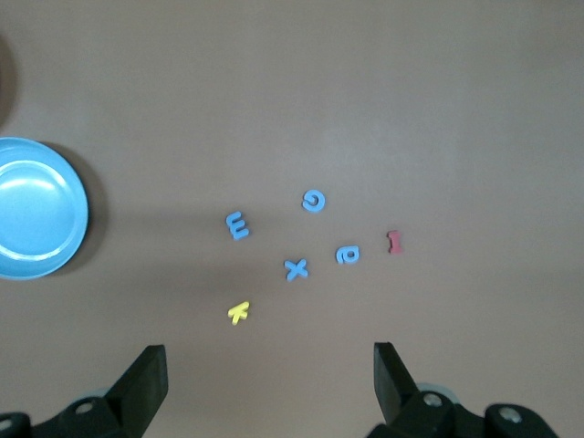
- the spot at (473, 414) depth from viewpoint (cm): 10.6
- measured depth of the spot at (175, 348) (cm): 53.5
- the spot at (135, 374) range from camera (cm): 12.2
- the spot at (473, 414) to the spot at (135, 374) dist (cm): 11.1
